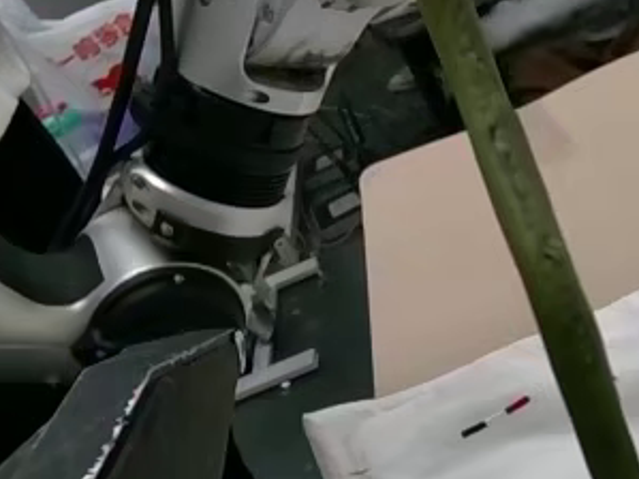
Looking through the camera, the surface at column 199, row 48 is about 29.7 centimeters away.
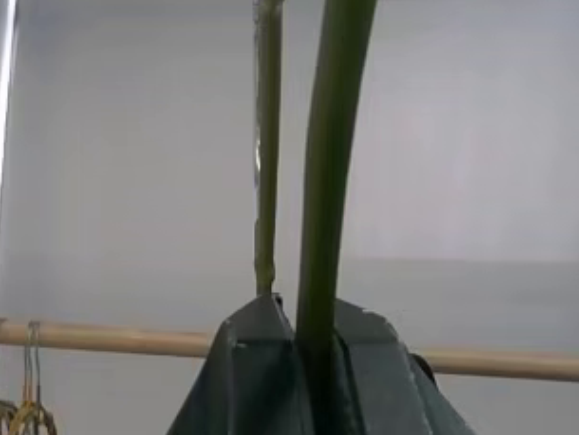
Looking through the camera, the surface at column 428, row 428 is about 6.9 centimeters away.
